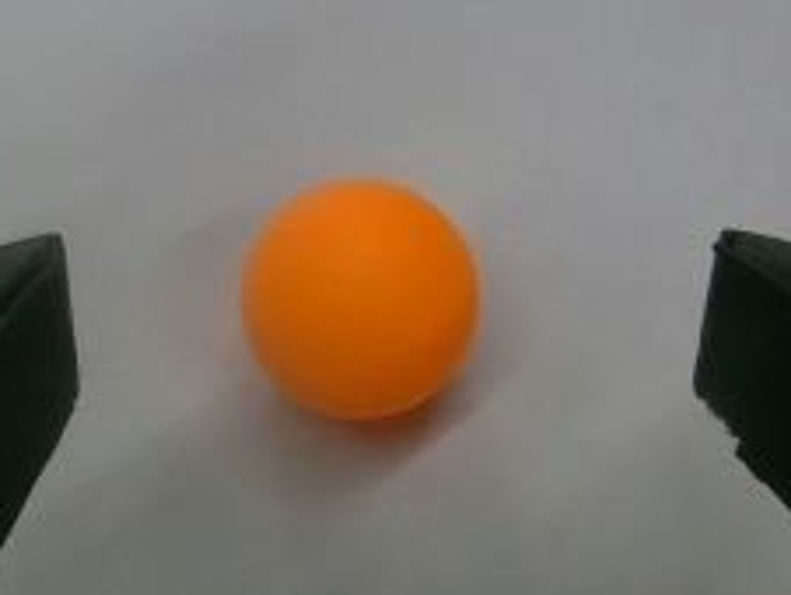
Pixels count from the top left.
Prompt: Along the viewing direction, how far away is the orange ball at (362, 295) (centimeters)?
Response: 11

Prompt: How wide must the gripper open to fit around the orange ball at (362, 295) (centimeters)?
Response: 4

